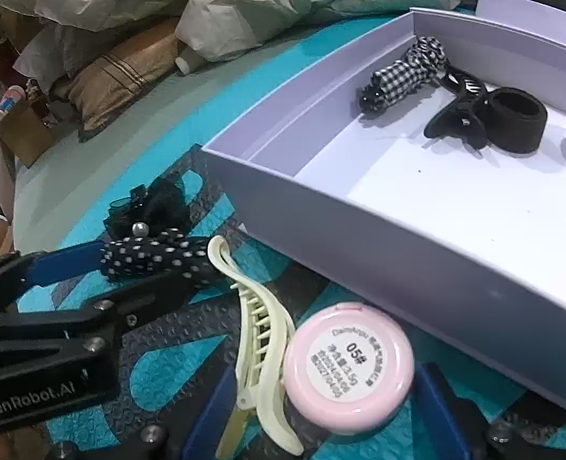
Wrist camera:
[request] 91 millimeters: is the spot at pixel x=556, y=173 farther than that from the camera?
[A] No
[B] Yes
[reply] B
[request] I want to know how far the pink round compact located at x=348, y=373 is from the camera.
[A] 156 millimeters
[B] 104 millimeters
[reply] B
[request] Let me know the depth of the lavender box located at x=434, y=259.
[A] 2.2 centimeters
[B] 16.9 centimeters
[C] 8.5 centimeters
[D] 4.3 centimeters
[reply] C
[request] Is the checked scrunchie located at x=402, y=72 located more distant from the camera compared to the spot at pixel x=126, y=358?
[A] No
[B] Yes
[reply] B
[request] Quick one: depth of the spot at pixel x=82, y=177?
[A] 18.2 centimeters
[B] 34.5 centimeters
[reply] B
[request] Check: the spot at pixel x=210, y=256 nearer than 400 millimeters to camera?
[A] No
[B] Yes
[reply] B
